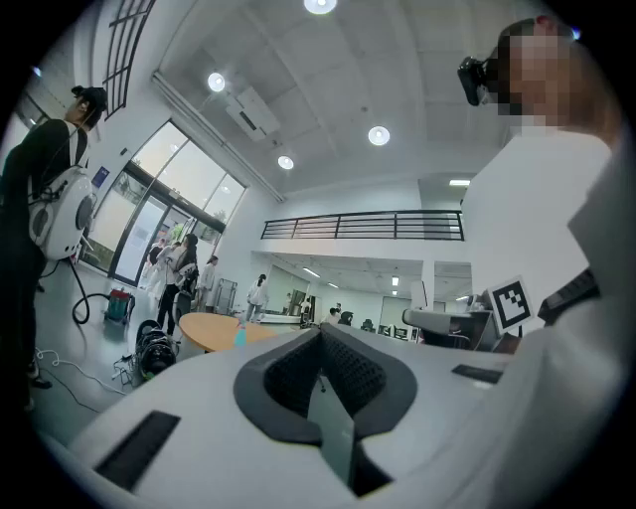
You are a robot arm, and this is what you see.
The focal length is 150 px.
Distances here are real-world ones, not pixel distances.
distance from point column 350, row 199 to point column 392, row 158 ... 1.74m
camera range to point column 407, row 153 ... 3.41m
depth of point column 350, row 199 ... 3.99m
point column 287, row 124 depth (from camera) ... 3.54m
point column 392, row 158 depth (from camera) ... 3.60m
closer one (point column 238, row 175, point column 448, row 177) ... point column 448, row 177
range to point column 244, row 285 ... 4.65m
